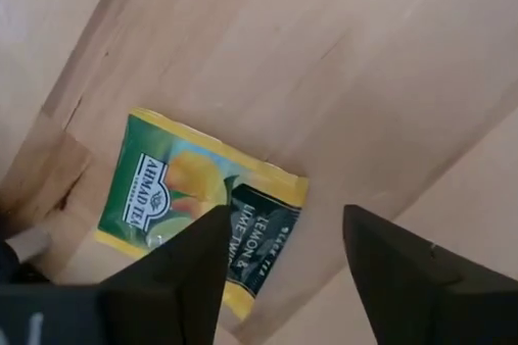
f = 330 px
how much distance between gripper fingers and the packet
approximately 50 millimetres
